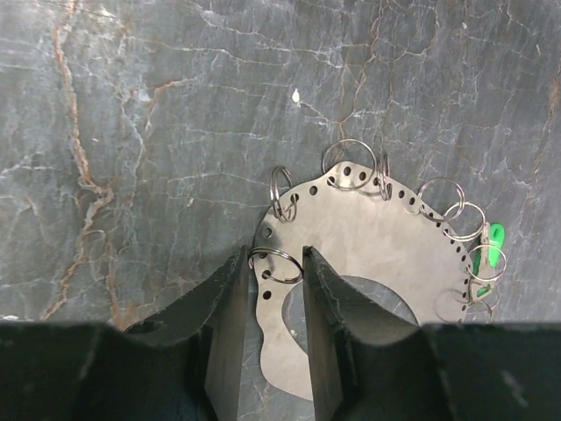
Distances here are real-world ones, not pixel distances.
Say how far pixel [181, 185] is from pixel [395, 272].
127 mm.
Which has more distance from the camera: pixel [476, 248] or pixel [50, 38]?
Pixel [476, 248].
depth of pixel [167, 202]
133 mm.
